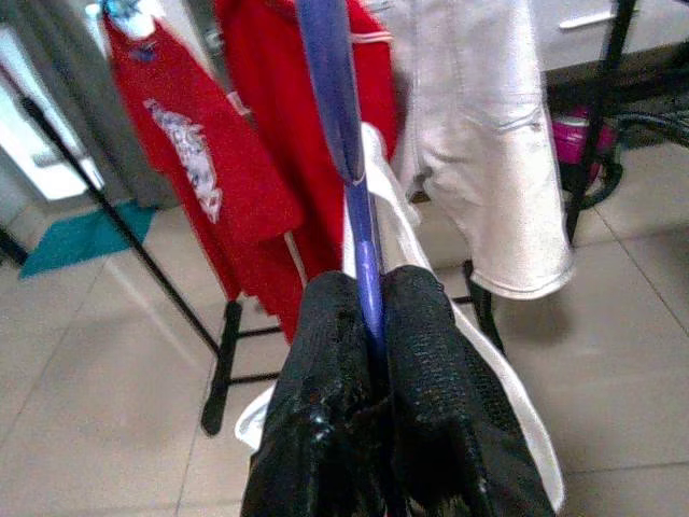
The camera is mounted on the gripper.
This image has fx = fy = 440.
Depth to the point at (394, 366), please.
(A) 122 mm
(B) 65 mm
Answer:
B
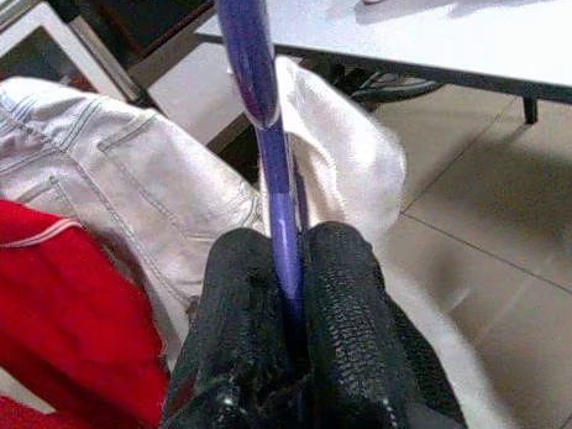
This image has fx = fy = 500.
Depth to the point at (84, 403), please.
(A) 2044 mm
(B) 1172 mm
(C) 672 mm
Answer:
C
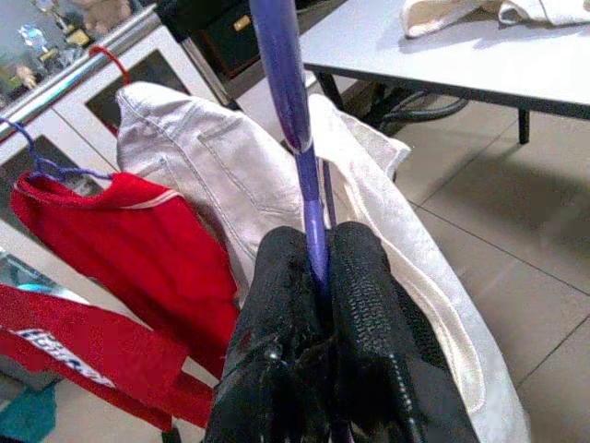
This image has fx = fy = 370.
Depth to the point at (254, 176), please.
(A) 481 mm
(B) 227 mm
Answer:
A
